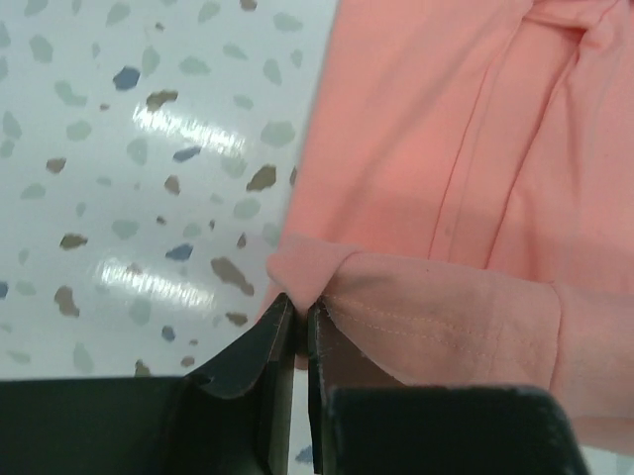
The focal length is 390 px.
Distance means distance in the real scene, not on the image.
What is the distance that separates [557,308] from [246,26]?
0.709 ft

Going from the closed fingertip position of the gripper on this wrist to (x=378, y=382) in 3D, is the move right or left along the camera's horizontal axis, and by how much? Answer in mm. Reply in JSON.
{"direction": "right", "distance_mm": 19}

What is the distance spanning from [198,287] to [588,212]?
23.9 centimetres

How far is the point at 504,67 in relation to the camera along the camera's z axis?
0.749ft

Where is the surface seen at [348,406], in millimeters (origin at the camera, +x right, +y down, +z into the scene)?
(2, 14, 32)

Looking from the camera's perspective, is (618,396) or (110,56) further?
(110,56)

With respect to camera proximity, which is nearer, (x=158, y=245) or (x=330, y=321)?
(x=330, y=321)

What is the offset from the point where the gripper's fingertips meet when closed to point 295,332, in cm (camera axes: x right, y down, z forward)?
(0.1, 0.0, -4.4)

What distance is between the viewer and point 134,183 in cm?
22.3

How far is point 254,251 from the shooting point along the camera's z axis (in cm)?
22.9

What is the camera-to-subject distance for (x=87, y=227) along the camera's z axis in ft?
0.731

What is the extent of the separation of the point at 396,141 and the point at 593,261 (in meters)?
0.142

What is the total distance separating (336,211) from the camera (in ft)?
0.721

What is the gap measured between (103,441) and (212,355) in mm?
214

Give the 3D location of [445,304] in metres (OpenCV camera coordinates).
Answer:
(0.050, 0.026, 0.158)

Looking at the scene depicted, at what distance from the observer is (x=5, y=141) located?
0.712ft

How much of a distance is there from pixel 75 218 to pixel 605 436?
0.988 ft

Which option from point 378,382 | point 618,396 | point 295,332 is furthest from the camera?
point 618,396

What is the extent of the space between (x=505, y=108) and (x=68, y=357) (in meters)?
0.299

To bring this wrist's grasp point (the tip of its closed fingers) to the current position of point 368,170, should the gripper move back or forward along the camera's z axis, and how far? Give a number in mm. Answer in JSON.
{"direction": "forward", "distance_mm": 74}

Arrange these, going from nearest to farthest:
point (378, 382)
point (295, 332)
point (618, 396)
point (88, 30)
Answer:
point (378, 382) → point (295, 332) → point (618, 396) → point (88, 30)

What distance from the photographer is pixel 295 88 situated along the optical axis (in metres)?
0.225

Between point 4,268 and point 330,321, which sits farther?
point 4,268

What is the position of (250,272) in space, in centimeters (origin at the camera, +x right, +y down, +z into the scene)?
(-4.4, 1.9, 23.0)

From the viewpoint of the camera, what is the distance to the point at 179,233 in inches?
8.90

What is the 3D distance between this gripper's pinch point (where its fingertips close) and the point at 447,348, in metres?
0.063

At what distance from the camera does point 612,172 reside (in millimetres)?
234
